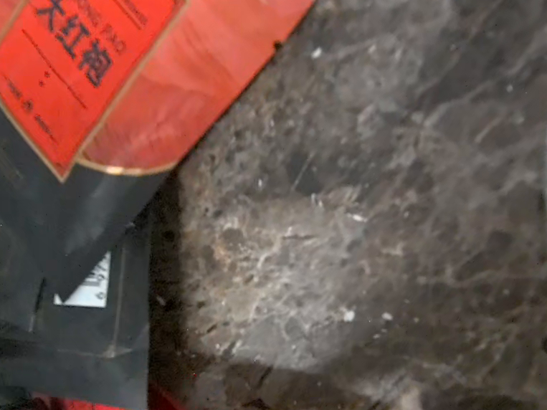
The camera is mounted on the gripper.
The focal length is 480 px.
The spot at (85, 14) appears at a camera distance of 4.7in.
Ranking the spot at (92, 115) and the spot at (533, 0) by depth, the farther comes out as the spot at (92, 115).
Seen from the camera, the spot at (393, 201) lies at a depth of 3.9in.
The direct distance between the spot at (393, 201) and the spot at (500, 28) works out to 1.3in.
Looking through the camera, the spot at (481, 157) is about 3.7in away.
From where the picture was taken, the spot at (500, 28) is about 3.6in away.
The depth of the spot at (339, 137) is 4.1in.
